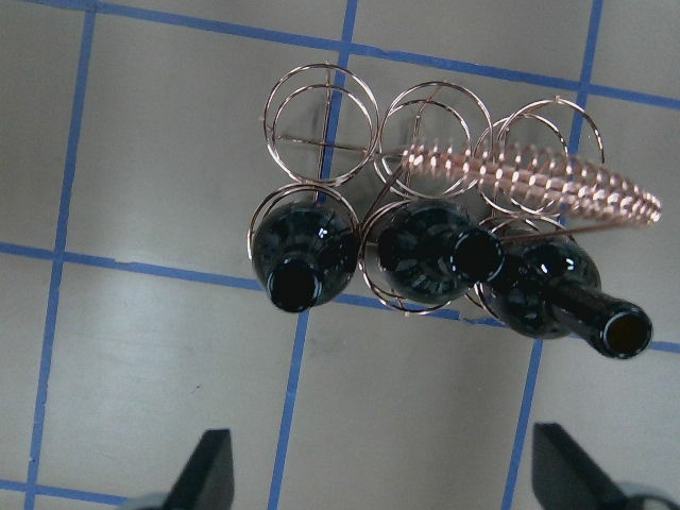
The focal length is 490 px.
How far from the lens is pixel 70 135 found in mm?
469

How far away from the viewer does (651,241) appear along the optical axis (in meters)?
0.49

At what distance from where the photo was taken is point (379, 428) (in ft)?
1.63

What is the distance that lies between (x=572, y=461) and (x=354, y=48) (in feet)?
1.41

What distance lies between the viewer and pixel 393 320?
489 millimetres

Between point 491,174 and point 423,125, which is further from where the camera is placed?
point 423,125

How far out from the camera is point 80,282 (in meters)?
0.48

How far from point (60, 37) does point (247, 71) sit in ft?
0.59

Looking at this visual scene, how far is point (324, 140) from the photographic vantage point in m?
0.47

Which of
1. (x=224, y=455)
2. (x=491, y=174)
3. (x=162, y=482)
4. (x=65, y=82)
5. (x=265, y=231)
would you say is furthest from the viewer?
(x=162, y=482)

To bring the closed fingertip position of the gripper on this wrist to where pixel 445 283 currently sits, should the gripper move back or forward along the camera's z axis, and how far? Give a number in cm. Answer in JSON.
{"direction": "forward", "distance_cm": 15.1}

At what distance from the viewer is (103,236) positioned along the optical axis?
47.7cm

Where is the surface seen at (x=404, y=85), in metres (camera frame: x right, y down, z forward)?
(0.056, -0.160, 0.472)

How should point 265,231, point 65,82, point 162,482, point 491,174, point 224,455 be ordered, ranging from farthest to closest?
point 162,482 → point 65,82 → point 265,231 → point 491,174 → point 224,455

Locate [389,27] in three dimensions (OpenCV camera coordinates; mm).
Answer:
(41, -214, 467)

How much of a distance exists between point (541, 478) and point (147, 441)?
45.5 centimetres

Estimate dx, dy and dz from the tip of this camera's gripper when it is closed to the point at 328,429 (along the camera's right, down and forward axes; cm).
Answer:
(-2.9, 12.0, 33.6)

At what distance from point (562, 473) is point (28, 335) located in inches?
20.27

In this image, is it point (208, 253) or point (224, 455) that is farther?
point (208, 253)

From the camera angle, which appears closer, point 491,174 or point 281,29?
point 491,174

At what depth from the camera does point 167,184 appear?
47.5 centimetres

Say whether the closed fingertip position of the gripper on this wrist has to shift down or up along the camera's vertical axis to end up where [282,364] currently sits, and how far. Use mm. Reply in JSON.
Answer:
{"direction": "down", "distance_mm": 53}

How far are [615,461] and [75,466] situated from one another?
1.809 ft

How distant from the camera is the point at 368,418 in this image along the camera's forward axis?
1.624 ft

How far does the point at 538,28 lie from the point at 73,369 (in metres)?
0.56

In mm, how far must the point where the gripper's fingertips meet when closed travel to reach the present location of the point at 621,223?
117

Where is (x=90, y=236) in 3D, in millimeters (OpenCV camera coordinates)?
(-249, -15, 477)
